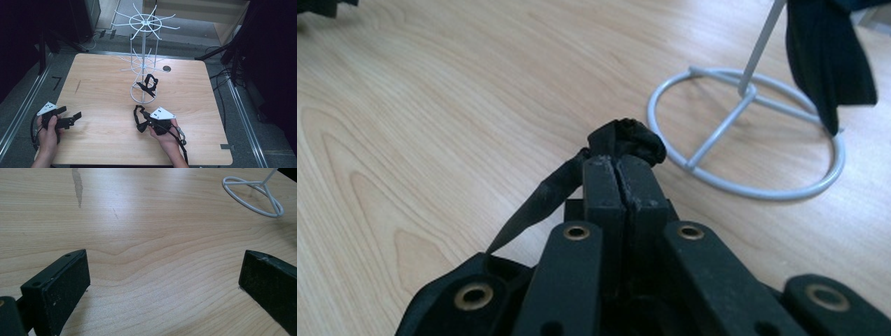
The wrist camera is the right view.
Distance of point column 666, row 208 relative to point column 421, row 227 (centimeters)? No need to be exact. 15 cm
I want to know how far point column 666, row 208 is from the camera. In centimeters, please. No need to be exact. 8 cm
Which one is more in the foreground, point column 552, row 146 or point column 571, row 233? Point column 571, row 233
